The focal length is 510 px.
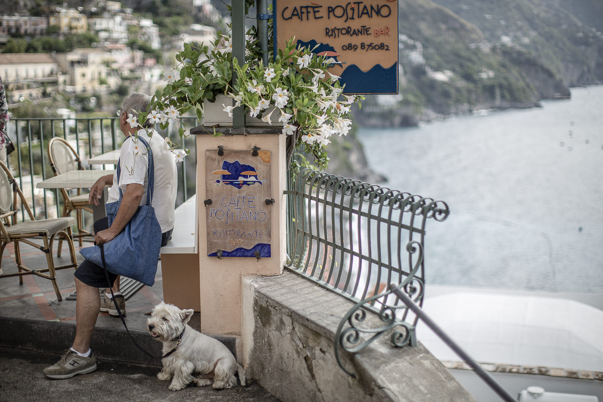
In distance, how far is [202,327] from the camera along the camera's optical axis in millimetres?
2781

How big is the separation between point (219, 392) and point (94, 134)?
31746 millimetres

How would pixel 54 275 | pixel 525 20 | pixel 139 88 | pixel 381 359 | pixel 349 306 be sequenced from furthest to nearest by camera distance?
1. pixel 525 20
2. pixel 139 88
3. pixel 54 275
4. pixel 349 306
5. pixel 381 359

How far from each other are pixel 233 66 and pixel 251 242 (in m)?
0.88

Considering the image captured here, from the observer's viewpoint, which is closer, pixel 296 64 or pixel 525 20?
pixel 296 64

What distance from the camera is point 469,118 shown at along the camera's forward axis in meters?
69.9

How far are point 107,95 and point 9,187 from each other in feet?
134

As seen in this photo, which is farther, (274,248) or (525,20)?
(525,20)

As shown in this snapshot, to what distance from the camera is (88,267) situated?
262 centimetres

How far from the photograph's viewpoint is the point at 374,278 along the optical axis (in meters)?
39.5

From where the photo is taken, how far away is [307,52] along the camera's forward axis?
8.29ft

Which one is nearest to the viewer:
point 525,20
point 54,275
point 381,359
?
point 381,359

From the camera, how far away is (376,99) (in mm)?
65875

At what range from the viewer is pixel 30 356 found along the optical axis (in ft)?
9.69

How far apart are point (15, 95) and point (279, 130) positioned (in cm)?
3473

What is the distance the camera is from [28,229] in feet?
11.0

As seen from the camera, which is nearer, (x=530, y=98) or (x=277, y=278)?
(x=277, y=278)

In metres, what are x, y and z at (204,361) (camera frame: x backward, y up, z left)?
(-2.56, -0.81, 0.49)

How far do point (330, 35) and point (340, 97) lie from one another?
38 cm

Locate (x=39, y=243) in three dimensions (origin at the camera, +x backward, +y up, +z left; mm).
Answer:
(-4781, -399, 2480)

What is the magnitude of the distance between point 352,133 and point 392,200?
2259 inches

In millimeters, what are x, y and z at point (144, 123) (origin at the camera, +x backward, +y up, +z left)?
(-2604, 397, 805)

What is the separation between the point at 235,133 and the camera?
2.53 meters
